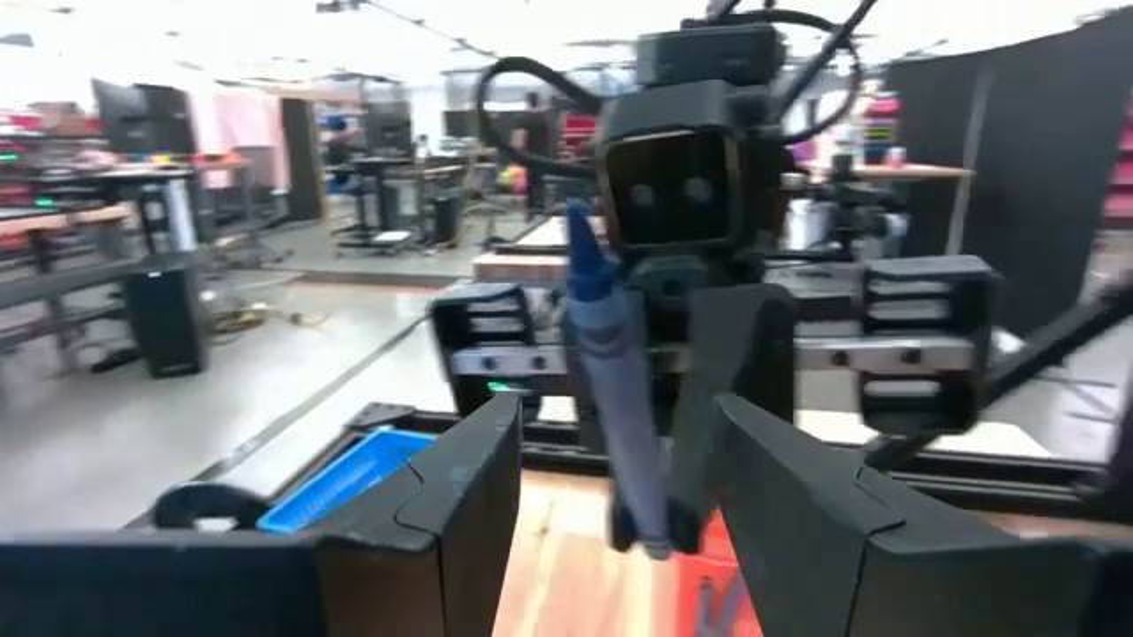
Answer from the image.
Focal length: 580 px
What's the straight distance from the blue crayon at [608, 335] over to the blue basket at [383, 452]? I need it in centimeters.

50.1 centimetres

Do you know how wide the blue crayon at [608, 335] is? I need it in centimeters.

1.0 centimetres

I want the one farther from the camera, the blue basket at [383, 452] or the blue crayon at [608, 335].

The blue basket

